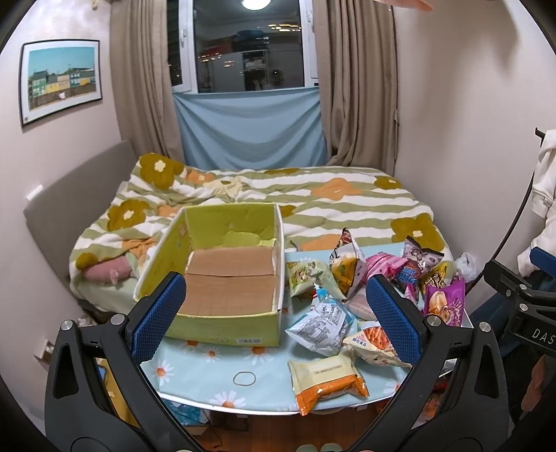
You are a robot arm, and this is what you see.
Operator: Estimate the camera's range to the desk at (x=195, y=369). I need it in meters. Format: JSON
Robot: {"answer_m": 0.293}
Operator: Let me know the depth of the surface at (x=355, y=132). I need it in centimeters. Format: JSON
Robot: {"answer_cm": 137.3}
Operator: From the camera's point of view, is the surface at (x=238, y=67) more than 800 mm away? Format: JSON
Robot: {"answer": true}
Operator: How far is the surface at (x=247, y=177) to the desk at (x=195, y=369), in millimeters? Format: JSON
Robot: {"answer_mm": 1157}
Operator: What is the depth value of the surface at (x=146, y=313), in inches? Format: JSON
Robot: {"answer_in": 2.9}
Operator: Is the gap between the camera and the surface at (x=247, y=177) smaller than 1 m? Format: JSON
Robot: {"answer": false}
